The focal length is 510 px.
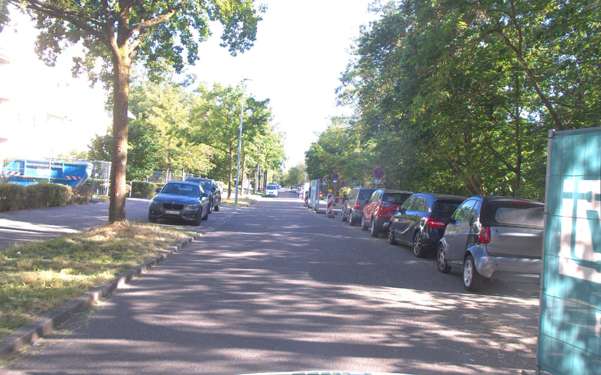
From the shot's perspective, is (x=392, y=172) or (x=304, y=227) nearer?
(x=304, y=227)

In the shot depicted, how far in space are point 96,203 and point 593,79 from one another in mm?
20666

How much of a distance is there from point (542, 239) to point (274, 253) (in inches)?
224

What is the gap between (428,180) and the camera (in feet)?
85.4

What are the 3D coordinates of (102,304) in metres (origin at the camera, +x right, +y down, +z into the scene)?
(-2.57, 1.46, 6.42)

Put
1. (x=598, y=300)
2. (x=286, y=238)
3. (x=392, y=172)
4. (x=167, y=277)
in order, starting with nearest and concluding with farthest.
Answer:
1. (x=598, y=300)
2. (x=167, y=277)
3. (x=286, y=238)
4. (x=392, y=172)

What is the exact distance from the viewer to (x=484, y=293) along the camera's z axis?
7991 millimetres

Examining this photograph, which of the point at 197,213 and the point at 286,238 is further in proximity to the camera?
the point at 197,213

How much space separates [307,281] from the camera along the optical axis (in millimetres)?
8370

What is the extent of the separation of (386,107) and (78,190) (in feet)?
52.2

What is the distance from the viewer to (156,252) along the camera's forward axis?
10466 mm

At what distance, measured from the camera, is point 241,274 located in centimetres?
882

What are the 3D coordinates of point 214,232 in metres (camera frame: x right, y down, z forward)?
(-2.87, 1.47, 16.04)

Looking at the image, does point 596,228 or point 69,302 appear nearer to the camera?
point 596,228

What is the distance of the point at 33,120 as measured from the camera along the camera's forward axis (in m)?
41.2

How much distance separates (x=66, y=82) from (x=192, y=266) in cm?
4053

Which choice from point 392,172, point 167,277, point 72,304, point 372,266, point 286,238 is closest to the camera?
point 72,304

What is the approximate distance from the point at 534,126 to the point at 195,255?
50.9 feet

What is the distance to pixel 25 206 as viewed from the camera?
17.9m

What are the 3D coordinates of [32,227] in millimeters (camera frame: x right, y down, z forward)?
(-7222, 1077, 13383)

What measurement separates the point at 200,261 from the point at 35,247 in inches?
118

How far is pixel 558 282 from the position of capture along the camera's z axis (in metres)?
3.89

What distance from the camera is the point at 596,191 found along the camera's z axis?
360 centimetres
